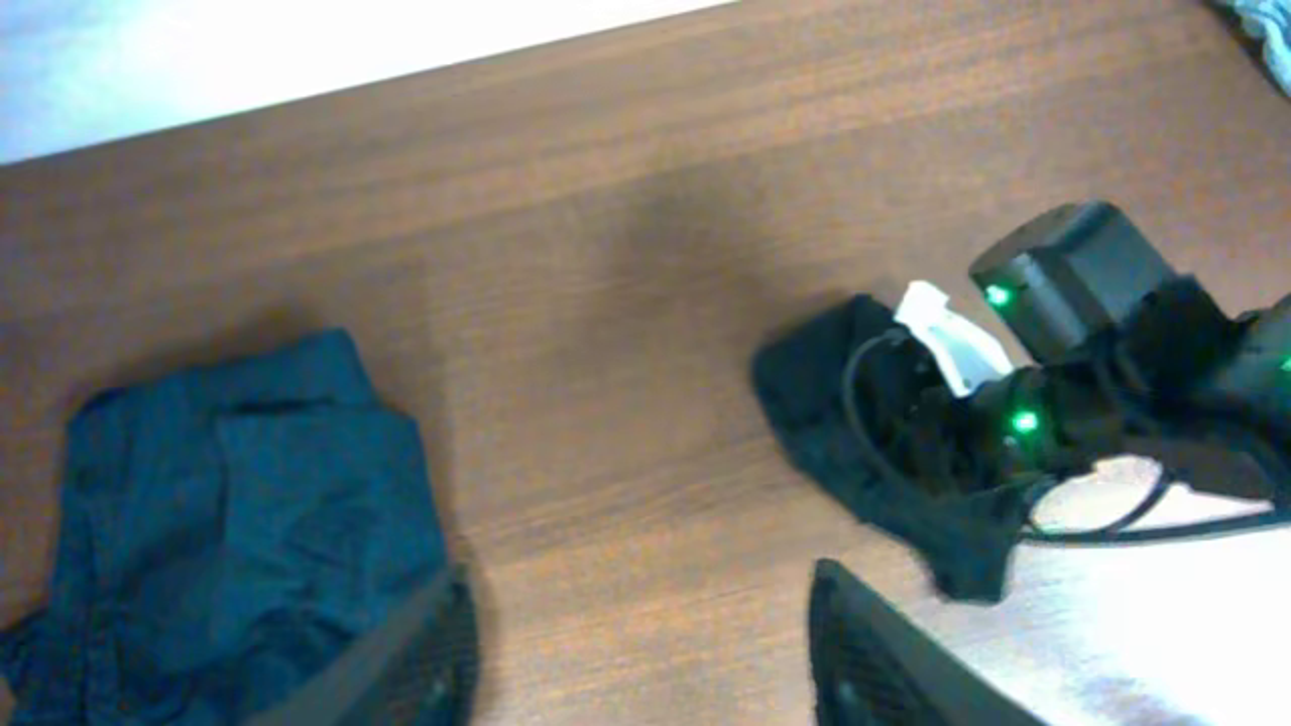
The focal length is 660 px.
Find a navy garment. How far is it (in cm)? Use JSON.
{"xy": [253, 541], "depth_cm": 45.2}
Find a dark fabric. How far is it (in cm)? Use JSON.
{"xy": [961, 531], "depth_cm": 45.0}
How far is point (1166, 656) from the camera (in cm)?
45.4
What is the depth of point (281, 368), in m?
0.450
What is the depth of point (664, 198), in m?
0.537
